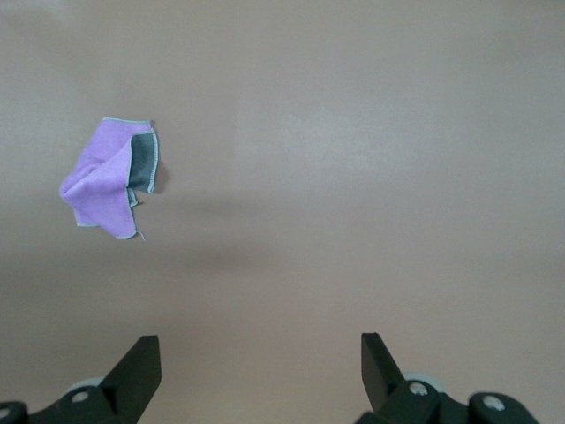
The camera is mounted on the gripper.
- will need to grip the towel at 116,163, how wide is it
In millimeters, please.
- Maybe 132 millimeters.
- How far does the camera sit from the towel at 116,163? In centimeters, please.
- It's roughly 54.8 centimeters from the lens.
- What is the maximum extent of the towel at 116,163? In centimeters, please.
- I'd guess 19.2 centimeters.
